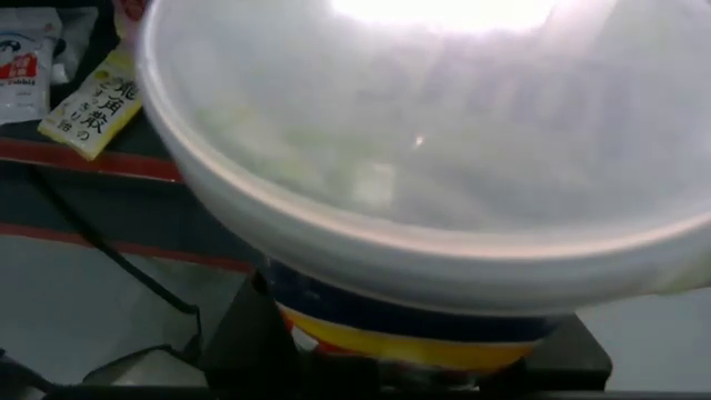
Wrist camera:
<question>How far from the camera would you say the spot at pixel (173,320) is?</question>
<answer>36.8 inches.</answer>
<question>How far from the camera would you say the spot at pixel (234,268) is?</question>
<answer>37.0 inches.</answer>
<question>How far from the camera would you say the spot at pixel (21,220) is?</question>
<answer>38.7 inches.</answer>
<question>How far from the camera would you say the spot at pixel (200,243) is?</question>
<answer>37.1 inches.</answer>
